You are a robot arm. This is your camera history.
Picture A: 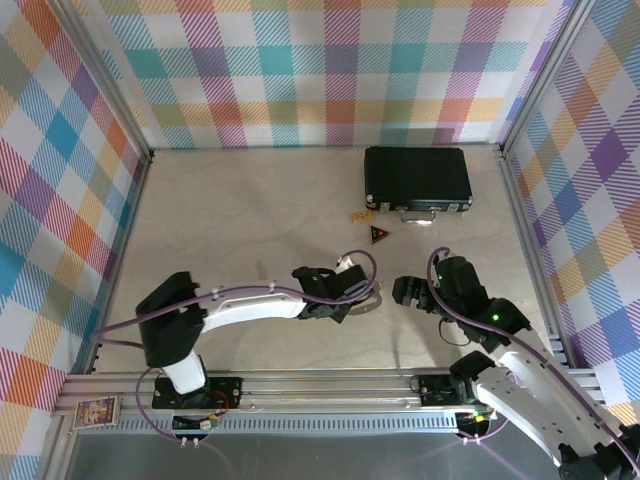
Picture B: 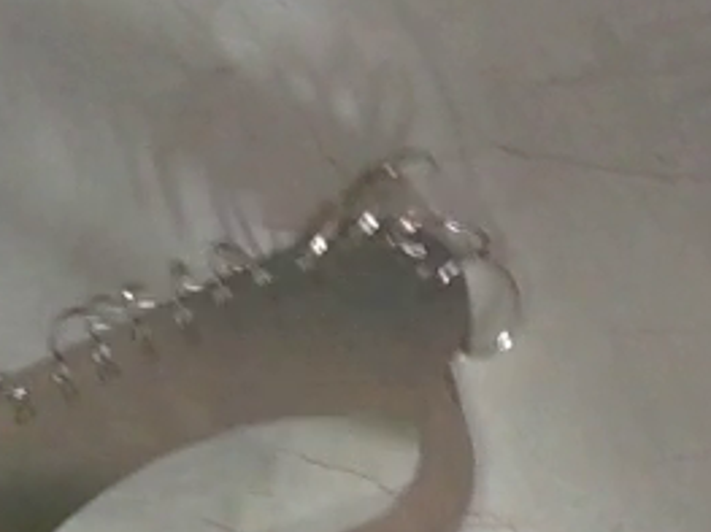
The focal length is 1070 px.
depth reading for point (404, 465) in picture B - 10 in
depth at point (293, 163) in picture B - 11 in
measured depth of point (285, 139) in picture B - 11 in
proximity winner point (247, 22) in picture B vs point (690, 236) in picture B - Point (690, 236) in picture B
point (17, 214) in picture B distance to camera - 13 in
